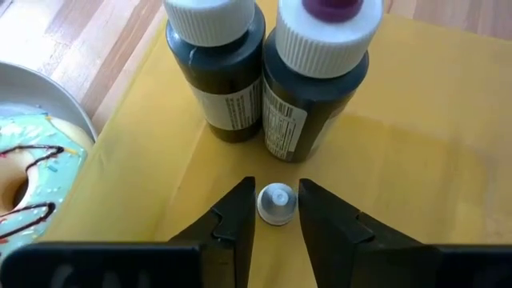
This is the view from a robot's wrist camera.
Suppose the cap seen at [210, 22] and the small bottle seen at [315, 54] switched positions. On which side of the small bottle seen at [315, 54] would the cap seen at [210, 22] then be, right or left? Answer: right
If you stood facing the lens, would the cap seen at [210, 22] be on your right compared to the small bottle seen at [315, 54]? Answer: yes
